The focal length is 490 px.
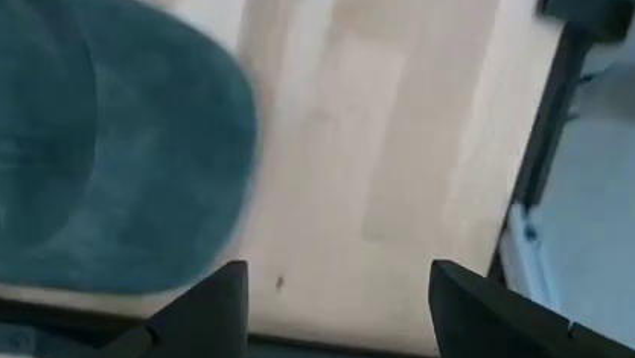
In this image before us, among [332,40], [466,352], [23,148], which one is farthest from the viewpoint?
[332,40]

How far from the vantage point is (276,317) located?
302 millimetres

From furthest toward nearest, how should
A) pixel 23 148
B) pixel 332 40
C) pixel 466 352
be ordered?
pixel 332 40 > pixel 23 148 > pixel 466 352

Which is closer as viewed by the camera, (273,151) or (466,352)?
(466,352)

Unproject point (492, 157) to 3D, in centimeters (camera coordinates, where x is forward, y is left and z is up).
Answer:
(30.7, -10.6, 1.3)

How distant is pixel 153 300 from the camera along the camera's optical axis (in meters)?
0.276

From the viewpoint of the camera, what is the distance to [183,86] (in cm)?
24.1

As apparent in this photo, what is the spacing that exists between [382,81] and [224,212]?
11.7 centimetres

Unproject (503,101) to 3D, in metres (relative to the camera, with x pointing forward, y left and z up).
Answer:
(0.301, -0.110, 0.046)

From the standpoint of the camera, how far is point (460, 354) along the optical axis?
0.091 metres

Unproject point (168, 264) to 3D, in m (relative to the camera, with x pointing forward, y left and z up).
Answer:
(0.256, 0.079, -0.045)

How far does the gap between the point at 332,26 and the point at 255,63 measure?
4.7cm

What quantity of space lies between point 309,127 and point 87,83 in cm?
11.9

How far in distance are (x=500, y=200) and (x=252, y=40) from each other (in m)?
0.180

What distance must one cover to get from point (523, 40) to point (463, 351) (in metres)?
0.252

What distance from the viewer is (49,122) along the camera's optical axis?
0.205 metres

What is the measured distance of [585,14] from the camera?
29.3 centimetres

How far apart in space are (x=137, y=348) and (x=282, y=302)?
24.2 cm

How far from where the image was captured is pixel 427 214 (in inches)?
12.09

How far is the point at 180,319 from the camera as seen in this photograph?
7.4 cm

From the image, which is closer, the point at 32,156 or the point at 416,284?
the point at 32,156

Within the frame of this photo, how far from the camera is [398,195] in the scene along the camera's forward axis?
0.301 m

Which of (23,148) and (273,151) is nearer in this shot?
(23,148)
